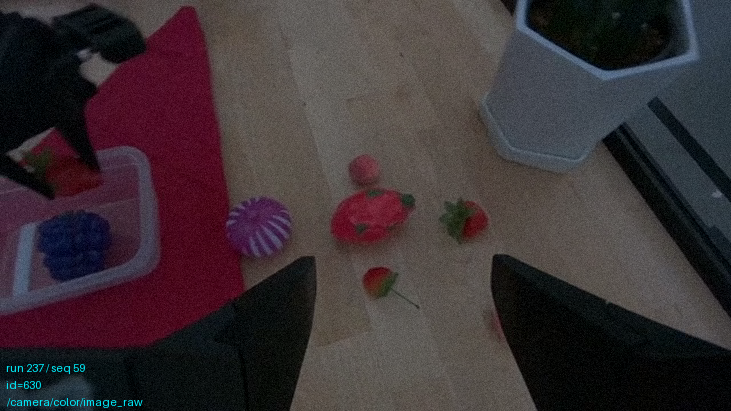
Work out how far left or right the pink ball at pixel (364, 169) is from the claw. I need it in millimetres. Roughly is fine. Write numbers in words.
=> Left: thirteen millimetres
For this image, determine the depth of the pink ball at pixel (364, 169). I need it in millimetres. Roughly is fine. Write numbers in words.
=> Three hundred fifty-seven millimetres
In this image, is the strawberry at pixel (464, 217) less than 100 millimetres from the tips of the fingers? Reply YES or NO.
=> NO
